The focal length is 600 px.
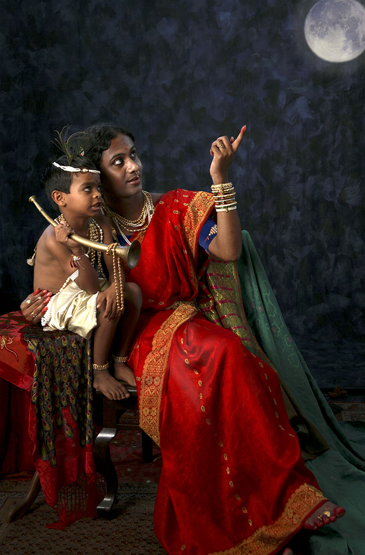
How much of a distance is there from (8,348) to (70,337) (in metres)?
0.21

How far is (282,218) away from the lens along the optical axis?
4.55 meters

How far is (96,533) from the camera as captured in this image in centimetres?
204

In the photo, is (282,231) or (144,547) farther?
(282,231)

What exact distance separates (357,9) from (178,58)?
1346 millimetres

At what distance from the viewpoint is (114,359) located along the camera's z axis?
2165mm

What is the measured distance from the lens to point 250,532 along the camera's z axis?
5.79 ft

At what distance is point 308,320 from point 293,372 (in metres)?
2.11

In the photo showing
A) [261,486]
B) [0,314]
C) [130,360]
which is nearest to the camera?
[261,486]

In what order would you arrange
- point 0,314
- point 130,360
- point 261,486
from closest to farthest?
1. point 261,486
2. point 130,360
3. point 0,314

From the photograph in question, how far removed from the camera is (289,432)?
1.87 meters

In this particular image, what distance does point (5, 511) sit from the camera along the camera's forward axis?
7.21ft

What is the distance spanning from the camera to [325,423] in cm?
241

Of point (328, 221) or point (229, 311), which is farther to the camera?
point (328, 221)

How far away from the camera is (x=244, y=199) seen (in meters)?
4.57

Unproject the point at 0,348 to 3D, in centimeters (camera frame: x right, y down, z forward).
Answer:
(-63, 25, 209)

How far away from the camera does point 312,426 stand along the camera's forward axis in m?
2.29

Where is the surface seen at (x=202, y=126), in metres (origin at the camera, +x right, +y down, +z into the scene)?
(0.15, -1.13, 4.54)

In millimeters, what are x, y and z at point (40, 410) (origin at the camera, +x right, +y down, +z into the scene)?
(-479, 449, 2037)

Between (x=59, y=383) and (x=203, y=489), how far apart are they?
61 cm

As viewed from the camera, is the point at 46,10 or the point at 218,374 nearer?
the point at 218,374

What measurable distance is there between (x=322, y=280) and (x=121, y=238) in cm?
252

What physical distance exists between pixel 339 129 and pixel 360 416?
2.29m
